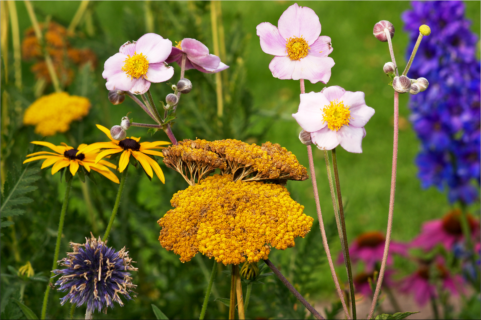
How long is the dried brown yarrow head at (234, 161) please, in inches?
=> 3.5
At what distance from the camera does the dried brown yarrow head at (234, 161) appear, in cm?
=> 41.6
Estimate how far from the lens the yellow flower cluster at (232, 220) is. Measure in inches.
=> 15.9
